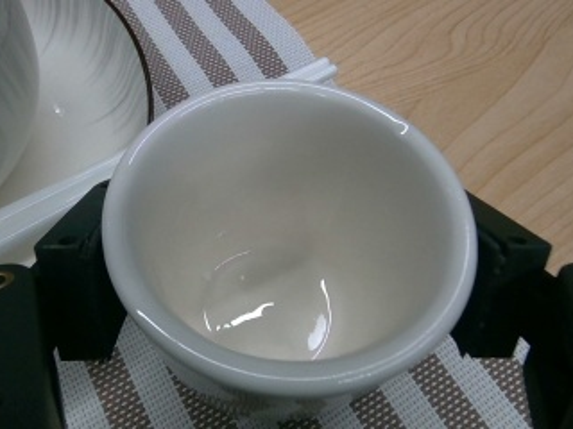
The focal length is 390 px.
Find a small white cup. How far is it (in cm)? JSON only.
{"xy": [290, 233], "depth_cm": 12.0}
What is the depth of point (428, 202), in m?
0.085
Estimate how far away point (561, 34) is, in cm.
18.9
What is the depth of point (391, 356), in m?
0.062
